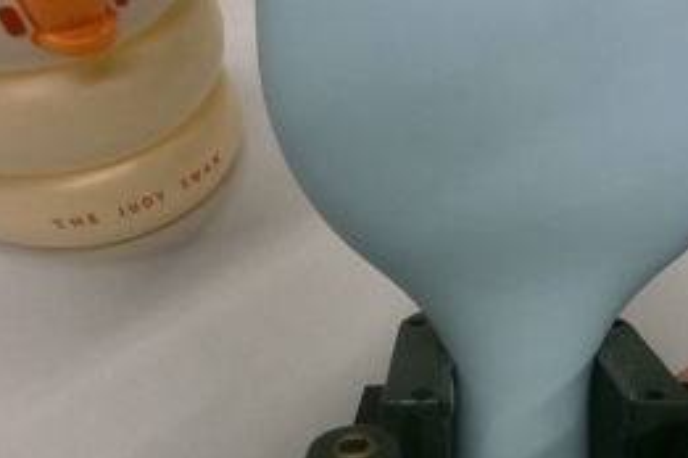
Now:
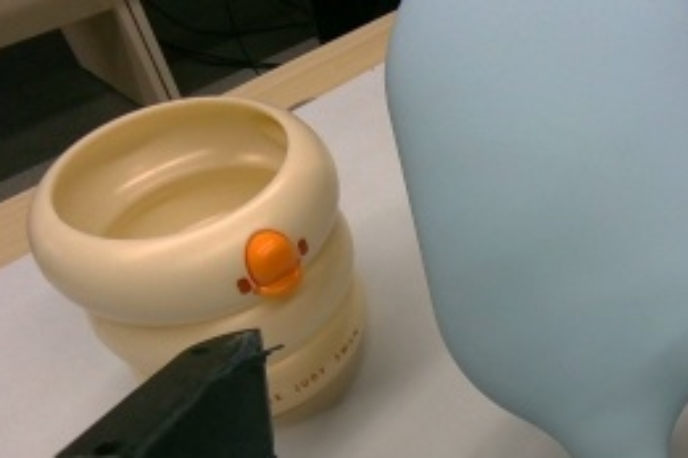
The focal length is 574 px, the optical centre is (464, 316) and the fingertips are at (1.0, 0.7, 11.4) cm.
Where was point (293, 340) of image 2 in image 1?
[116, 140]
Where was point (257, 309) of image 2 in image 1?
[53, 76]
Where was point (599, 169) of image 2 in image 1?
out of view
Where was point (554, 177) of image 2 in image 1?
out of view
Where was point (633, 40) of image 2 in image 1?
out of view
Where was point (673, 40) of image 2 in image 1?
out of view
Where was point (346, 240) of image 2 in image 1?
[211, 21]
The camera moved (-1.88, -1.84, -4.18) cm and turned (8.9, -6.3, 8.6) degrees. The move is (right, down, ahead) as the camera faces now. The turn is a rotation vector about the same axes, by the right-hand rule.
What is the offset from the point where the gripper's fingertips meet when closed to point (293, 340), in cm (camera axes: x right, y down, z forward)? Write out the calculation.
In image 1: (116, 140)
Lens distortion: small
Corrected for the turn = (116, 140) rotated by (-8.9, 6.3, -8.6) degrees = (191, 285)
Shift in x = 191 − 293 = -102 px
Pixels from centre = 191 − 464 = -273 px
Depth = (focal length × move right − pixels from centre × move ahead) ÷ shift = (574 × (-1.88) − (-273) × (-4.18)) ÷ (-102) = (-1079.12 − 1141.14) ÷ (-102) = -2220.26 ÷ (-102) = 21.8 cm
Right of the camera = (x − centre x) × depth ÷ focal length = (293 − 464) × 21.8 ÷ 574 = -6.5 cm
Down from the camera = (y − centre y) × depth ÷ focal length = (340 − 316) × 21.8 ÷ 574 = 0.9 cm
Offset = (right, down, depth) − fingertips = (-6.5, 0.9, 21.8) − (1.0, 0.7, 11.4) = (-7.5, 0.2, 10.4) cm
Between the fingers? no
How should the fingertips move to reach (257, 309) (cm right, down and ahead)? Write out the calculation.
In image 1: (53, 76)
Lens distortion: small
Corrected for the turn = (53, 76) rotated by (-8.9, 6.3, -8.6) degrees = (135, 239)
Shift in x = 135 − 257 = -122 px
Pixels from centre = 135 − 464 = -329 px
Depth = (focal length × move right − pixels from centre × move ahead) ÷ shift = (574 × (-1.88) − (-329) × (-4.18)) ÷ (-122) = (-1079.12 − 1375.22) ÷ (-122) = -2454.34 ÷ (-122) = 20.1 cm
Right of the camera = (x − centre x) × depth ÷ focal length = (257 − 464) × 20.1 ÷ 574 = -7.2 cm
Down from the camera = (y − centre y) × depth ÷ focal length = (309 − 316) × 20.1 ÷ 574 = -0.2 cm
Offset = (right, down, depth) − fingertips = (-7.2, -0.2, 20.1) − (1.0, 0.7, 11.4) = (-8.2, -0.9, 8.7) cm
Between the fingers? no
